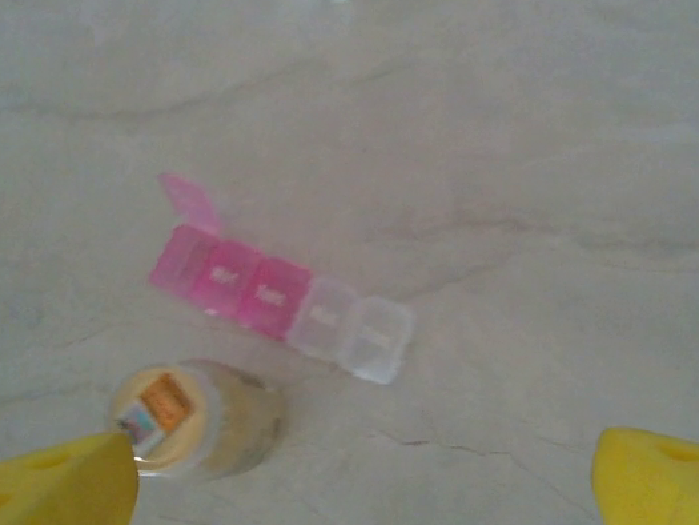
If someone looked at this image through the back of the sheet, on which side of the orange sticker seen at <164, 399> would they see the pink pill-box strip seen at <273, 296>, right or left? Left.
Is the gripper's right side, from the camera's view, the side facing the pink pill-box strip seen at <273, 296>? No.
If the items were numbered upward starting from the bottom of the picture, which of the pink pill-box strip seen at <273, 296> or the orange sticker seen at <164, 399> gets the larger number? The pink pill-box strip.
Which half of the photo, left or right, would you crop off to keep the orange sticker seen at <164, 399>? Right.
